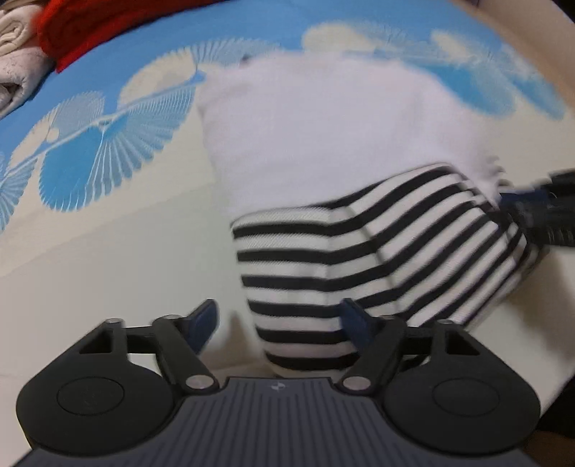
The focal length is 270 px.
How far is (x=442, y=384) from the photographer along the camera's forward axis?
0.052 meters

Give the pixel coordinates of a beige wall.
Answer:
[520, 47]

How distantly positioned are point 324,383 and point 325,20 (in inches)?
22.65

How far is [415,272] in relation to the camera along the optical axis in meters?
0.138

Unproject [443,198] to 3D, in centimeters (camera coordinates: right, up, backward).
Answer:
(10.6, 2.6, -15.1)

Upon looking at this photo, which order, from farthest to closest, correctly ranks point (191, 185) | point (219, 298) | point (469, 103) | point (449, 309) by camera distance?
point (469, 103) → point (191, 185) → point (219, 298) → point (449, 309)

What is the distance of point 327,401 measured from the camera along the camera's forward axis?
54 mm

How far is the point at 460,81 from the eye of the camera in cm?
30.9

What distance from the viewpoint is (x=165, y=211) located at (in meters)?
0.226

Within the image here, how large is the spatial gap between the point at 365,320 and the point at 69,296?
0.873ft

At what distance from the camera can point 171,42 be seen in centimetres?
38.6

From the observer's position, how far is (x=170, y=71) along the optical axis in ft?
1.095

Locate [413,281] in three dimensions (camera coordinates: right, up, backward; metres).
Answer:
(0.074, -0.024, -0.137)

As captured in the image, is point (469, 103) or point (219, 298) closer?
point (219, 298)

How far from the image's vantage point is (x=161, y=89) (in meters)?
0.313

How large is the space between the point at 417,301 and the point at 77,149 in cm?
42.7

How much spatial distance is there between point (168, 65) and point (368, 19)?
414 millimetres

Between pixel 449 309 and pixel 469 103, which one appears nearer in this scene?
pixel 449 309
